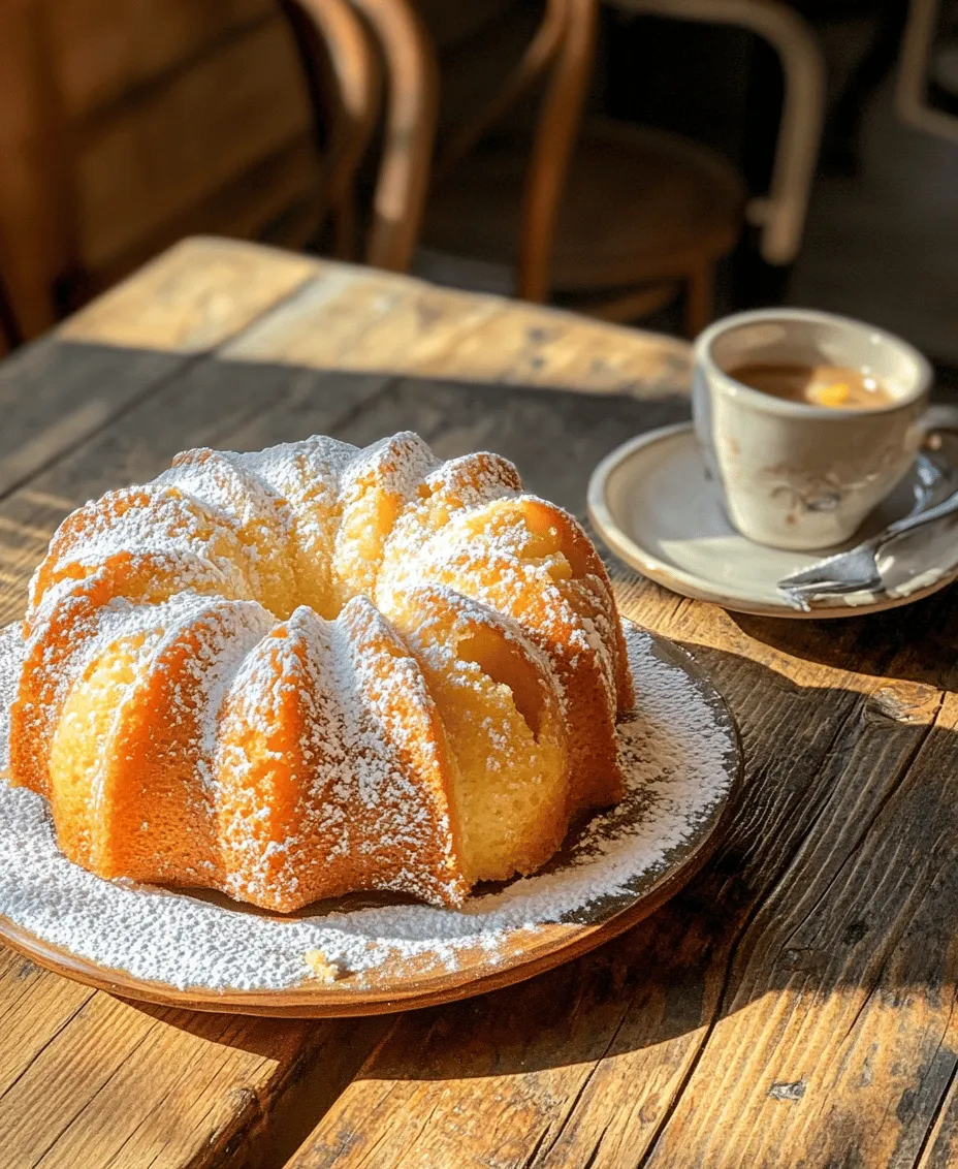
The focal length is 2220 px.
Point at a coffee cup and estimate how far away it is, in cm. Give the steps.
Location: (805, 437)
Edges: (772, 309), (840, 542)
Span in pixels = √((840 - 772)² + (542 - 309)²) = 243 px
Real span ≈ 10.8 cm
Distance from the camera = focal length · real span / span in pixels = 2220 · 10.8 / 243 = 98.7 cm
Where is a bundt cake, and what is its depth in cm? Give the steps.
Location: (319, 676)
Edges: (20, 687), (623, 663)
Span in pixels = √((623 - 20)² + (687 - 663)²) = 603 px
Real span ≈ 21.3 cm
Distance from the camera = focal length · real span / span in pixels = 2220 · 21.3 / 603 = 78.4 cm
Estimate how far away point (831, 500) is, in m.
0.98
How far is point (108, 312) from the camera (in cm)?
121.2
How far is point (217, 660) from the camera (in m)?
0.78
